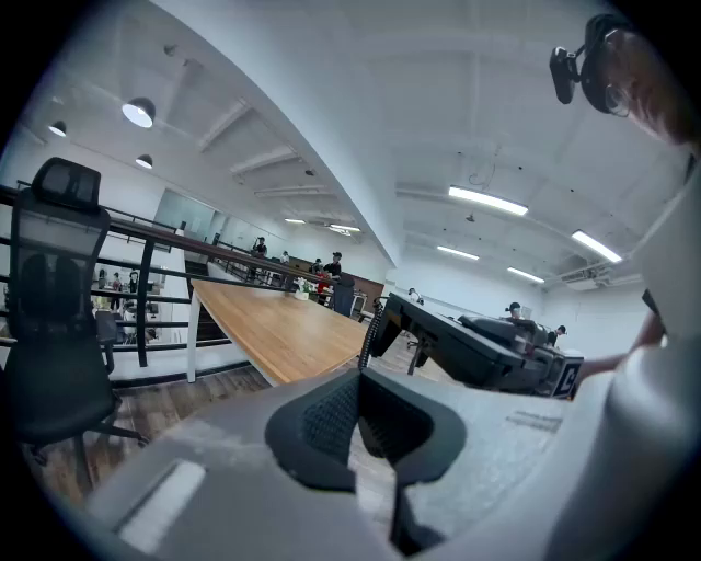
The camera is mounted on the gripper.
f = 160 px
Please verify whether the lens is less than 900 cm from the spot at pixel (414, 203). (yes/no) yes
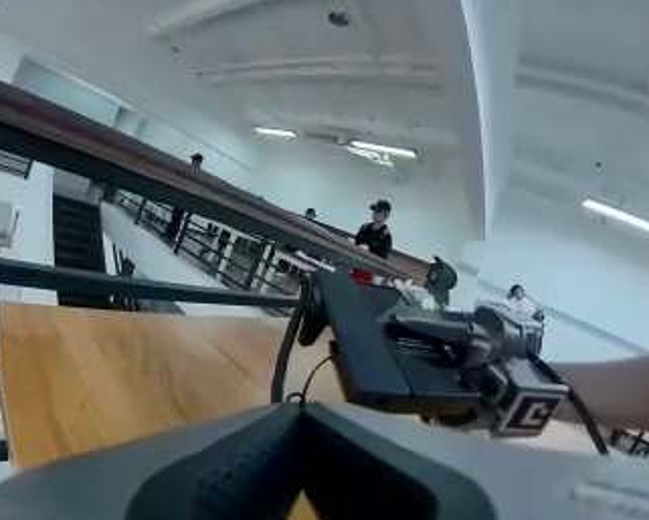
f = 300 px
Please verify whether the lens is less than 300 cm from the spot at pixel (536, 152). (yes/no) no
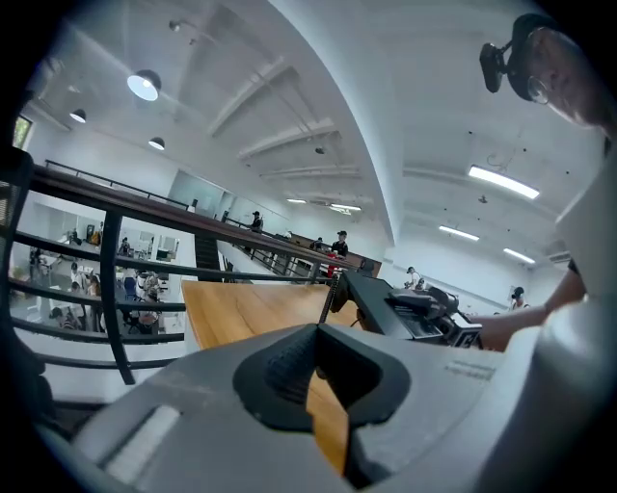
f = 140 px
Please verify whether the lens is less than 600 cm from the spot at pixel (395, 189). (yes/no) yes
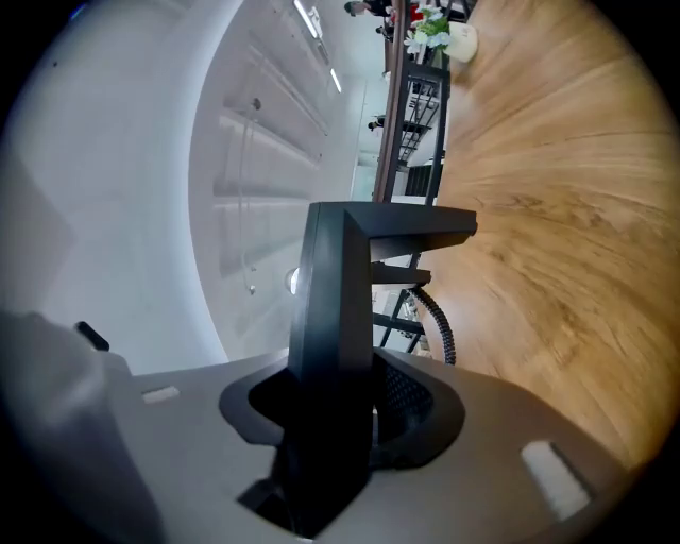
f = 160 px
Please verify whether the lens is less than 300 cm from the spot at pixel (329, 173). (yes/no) no
